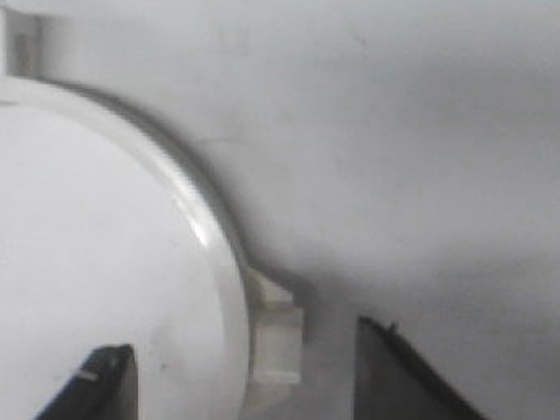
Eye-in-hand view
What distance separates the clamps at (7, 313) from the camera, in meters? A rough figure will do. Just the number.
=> 0.20
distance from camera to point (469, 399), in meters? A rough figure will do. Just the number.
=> 0.20
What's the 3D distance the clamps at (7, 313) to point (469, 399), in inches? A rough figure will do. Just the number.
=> 5
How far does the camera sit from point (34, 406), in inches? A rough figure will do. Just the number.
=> 8
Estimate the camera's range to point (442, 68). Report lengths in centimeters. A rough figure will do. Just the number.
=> 19
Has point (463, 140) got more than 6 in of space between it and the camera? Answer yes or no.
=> yes
